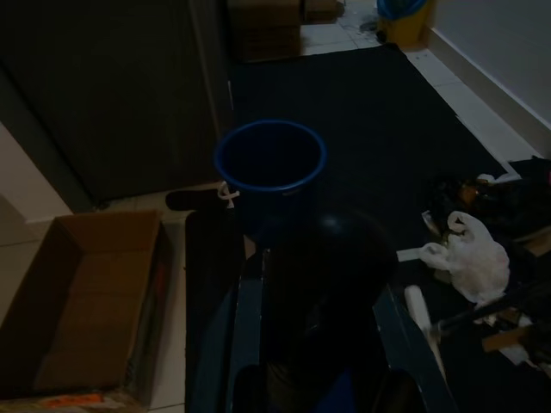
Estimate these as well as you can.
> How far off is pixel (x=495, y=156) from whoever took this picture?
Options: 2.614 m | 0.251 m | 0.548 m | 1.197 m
1.197 m
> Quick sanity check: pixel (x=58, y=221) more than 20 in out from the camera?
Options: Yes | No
Yes
